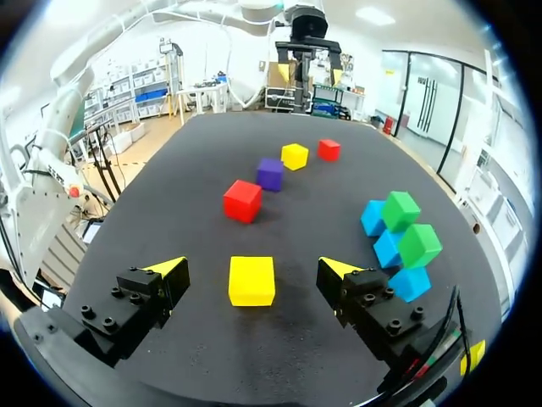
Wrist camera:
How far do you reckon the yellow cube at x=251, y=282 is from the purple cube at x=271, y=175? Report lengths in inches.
5.5 in
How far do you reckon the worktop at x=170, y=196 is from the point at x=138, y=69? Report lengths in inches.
188.4 in
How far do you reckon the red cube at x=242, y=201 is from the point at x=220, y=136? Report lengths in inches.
10.0 in
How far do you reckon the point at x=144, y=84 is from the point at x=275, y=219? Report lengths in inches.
190.0 in
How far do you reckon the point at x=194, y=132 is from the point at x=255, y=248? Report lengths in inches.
13.8 in
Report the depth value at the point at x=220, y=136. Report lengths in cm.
37.3 cm
